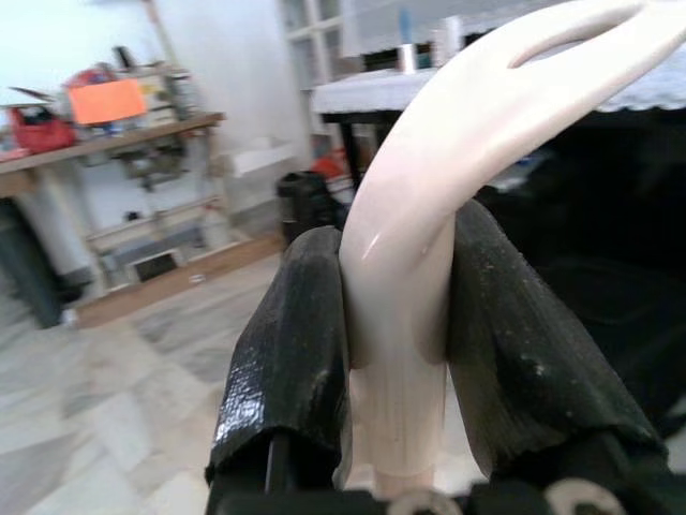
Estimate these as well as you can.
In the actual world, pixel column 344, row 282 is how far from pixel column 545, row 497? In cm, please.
5.1
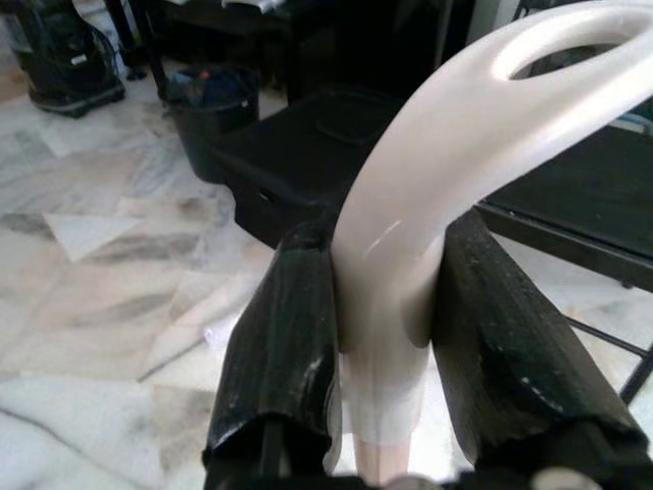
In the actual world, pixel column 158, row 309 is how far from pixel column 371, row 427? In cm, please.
91.9
